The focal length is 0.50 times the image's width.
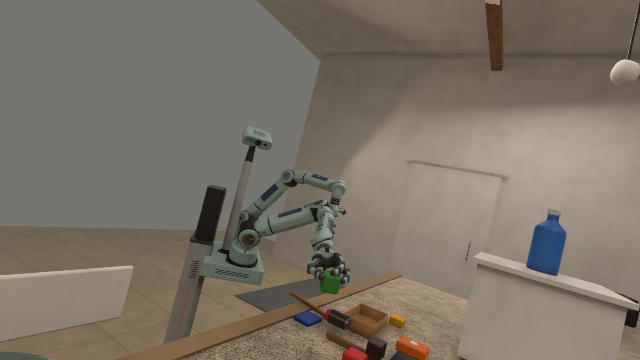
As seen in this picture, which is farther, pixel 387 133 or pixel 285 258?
pixel 285 258

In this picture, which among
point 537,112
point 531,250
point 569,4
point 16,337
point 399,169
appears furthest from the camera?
point 399,169

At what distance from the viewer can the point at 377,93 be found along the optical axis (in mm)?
5641

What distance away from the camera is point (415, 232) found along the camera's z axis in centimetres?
496.4

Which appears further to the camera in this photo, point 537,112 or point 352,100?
point 352,100

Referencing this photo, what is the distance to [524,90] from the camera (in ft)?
14.936

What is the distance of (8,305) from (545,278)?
4.967ft

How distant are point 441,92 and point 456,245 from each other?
2.333 metres

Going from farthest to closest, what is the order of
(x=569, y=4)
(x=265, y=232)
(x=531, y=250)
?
(x=569, y=4) → (x=265, y=232) → (x=531, y=250)

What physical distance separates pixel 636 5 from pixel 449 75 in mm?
2148

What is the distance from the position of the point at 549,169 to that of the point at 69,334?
530.7 centimetres

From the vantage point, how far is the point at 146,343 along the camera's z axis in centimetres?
249.8

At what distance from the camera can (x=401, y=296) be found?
6.422 ft

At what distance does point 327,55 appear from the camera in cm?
627.5

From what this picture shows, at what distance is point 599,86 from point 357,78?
11.153 feet

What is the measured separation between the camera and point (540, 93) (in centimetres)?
445.3

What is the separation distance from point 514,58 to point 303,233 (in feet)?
14.023

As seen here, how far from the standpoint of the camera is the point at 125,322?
271.6 cm

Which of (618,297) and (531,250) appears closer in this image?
(618,297)

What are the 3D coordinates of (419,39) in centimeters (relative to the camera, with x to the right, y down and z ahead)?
(149.0, -210.4, 492.2)

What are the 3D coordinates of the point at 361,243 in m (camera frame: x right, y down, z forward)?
(0.679, 1.039, 5.378)

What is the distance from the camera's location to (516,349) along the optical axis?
3.824 feet

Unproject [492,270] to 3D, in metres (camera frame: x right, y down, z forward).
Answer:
(0.649, 0.341, 1.237)
